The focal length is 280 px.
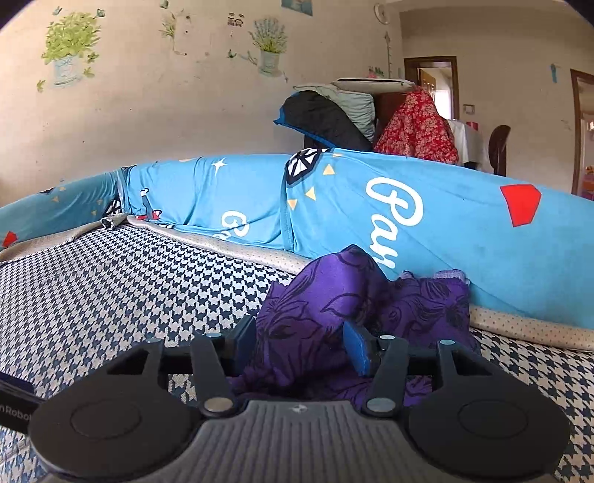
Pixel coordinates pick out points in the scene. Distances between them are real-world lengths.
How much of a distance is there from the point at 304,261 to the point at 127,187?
2.366 ft

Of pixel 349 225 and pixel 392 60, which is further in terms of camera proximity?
pixel 392 60

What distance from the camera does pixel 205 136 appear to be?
1.35m

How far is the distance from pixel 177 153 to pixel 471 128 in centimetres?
178.6

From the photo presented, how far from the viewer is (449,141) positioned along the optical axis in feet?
3.36

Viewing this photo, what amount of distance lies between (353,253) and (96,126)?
4.552ft

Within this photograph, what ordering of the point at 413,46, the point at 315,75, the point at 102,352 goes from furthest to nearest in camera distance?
1. the point at 413,46
2. the point at 315,75
3. the point at 102,352

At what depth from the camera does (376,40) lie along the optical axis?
2.01 meters

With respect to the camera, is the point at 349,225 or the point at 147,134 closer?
the point at 349,225

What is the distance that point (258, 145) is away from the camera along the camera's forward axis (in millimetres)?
1583

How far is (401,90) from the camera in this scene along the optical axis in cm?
105.1

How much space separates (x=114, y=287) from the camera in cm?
39.4

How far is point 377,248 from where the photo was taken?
0.36 meters

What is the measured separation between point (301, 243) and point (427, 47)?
4.30 meters

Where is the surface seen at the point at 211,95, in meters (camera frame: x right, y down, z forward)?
(-0.487, -0.900, 1.288)

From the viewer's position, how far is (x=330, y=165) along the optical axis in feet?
1.31

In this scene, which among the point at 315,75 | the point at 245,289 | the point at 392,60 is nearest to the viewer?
the point at 245,289

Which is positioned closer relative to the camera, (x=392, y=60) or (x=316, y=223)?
(x=316, y=223)

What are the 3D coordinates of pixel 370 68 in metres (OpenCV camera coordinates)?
(0.661, -1.758, 2.066)

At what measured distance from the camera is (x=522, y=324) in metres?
0.24

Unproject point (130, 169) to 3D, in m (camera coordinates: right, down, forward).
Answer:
(-0.576, -0.302, 0.782)

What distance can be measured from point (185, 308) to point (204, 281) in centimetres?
6.8

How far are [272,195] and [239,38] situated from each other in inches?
58.48
